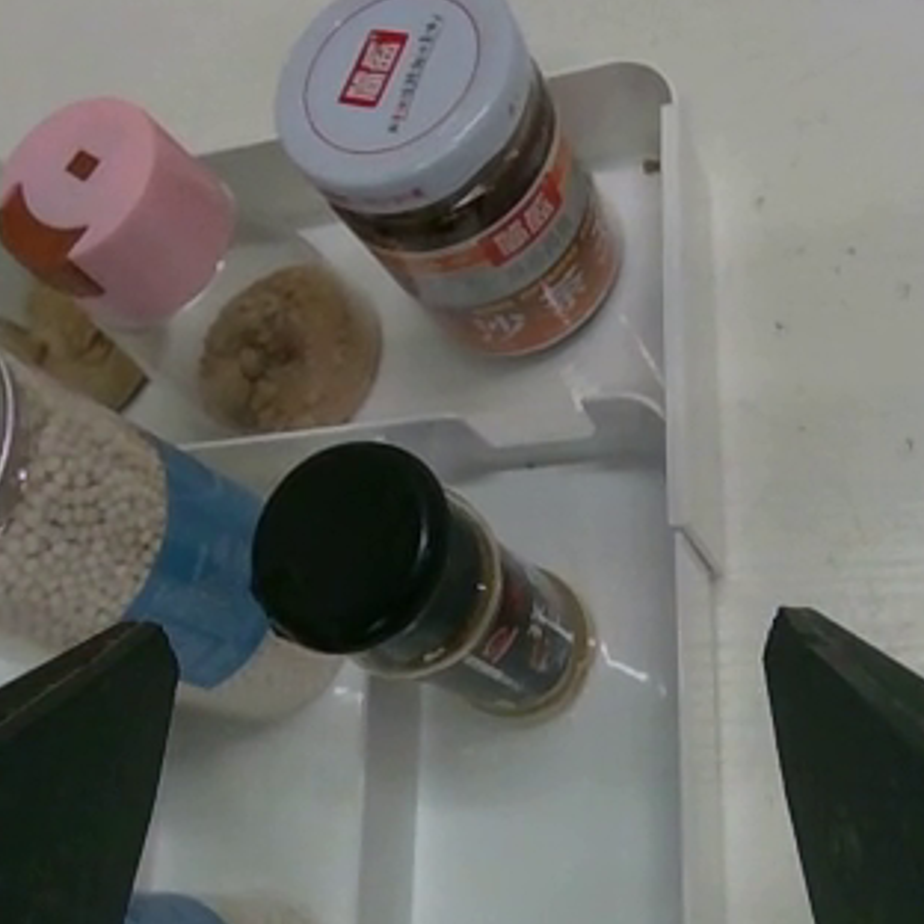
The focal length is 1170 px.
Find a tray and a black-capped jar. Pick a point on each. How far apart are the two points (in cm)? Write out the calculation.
Tray: pixel (516, 886), depth ≈ 29.0 cm
Black-capped jar: pixel (377, 567), depth ≈ 21.1 cm
Difference in the image plane ≈ 8.9 cm
Depth difference = 29.0 − 21.1 = 7.9 cm
Total distance = √(difference in the image plane² + depth difference²) = √(8.9² + 7.9²) = 11.9 cm
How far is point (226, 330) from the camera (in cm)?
31.7
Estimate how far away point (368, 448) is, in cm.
22.2
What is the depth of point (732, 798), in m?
0.28
